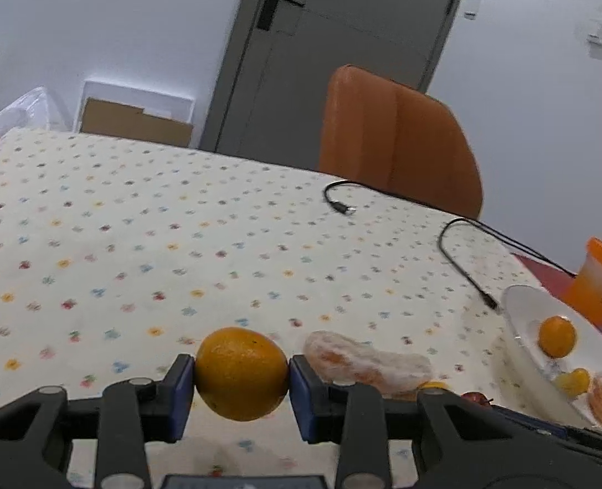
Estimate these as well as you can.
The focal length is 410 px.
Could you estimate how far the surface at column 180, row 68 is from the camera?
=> I'd say 148.5 cm.
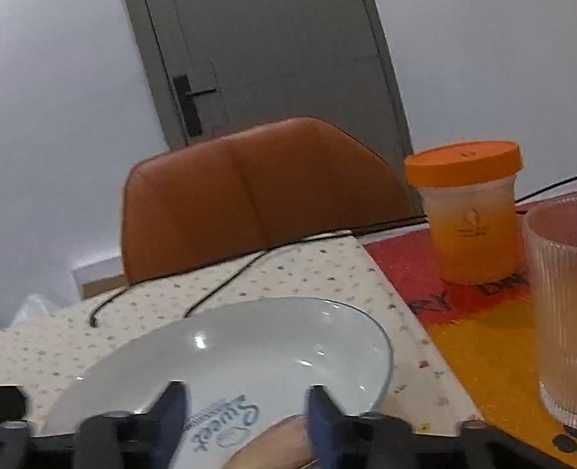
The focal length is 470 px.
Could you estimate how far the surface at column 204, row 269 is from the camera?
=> I'd say 60.0 cm.
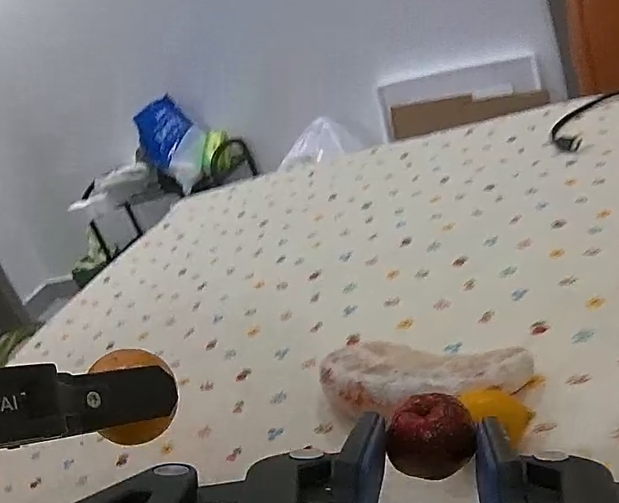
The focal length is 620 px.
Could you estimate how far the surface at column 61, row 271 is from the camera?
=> I'd say 269.9 cm.
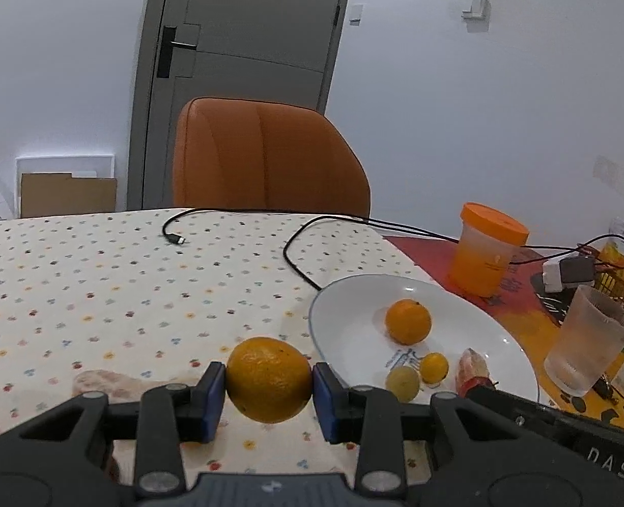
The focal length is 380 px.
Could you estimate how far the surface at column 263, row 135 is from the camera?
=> I'd say 72.6 cm.
